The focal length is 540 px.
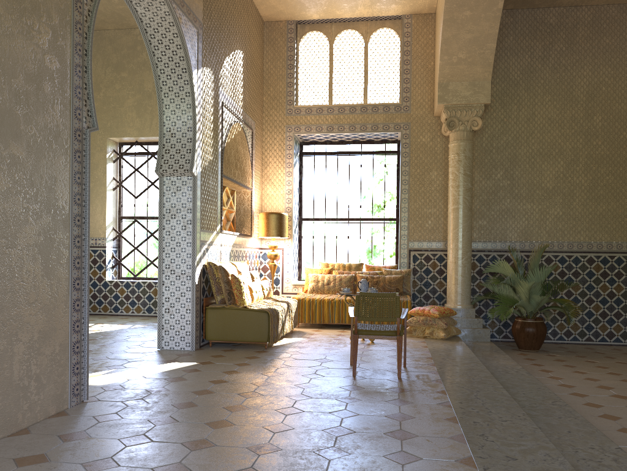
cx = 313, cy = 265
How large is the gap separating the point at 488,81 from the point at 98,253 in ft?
36.6

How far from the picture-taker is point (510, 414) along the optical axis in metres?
5.94

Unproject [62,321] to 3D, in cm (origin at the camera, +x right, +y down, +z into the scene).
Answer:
(-269, 60, 580)

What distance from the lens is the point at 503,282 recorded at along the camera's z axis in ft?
39.4

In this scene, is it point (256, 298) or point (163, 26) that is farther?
point (256, 298)

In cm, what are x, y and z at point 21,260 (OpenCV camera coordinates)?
(-277, -5, 515)

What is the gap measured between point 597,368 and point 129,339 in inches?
362

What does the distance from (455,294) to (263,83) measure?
24.5 ft

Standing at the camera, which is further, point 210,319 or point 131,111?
point 131,111

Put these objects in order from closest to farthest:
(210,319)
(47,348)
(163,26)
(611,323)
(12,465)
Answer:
(12,465) → (47,348) → (163,26) → (210,319) → (611,323)

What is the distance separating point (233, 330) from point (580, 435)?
600 cm

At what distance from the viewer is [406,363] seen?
346 inches

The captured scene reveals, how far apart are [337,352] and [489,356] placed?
312 centimetres

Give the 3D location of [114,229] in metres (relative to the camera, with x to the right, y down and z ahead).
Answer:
(-5.73, -1.04, 15.57)

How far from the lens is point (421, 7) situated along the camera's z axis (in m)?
13.5

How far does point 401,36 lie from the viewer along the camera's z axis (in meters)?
14.2

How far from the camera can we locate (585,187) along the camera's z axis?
43.9 ft

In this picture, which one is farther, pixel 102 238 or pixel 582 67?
pixel 102 238

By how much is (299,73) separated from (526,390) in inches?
408

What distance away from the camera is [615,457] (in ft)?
17.1

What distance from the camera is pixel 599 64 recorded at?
43.7 feet

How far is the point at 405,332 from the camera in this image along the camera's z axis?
8.44 meters

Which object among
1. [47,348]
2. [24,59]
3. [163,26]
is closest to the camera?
[24,59]
